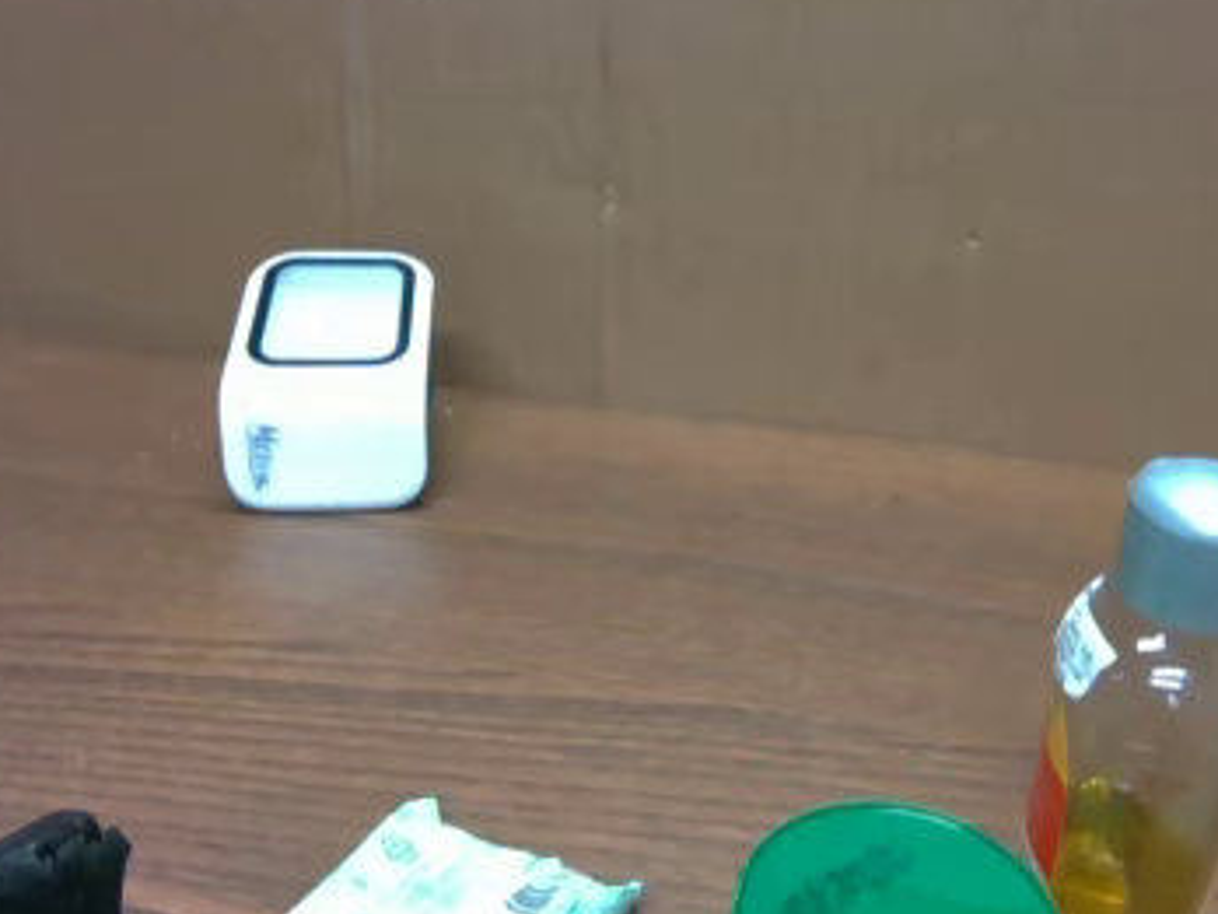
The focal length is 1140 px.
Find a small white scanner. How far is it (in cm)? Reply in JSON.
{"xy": [323, 383], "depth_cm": 50.2}
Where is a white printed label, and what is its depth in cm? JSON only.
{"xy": [1086, 653], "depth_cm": 22.9}
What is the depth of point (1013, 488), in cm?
58.3
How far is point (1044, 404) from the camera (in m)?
0.604
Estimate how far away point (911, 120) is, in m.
0.559
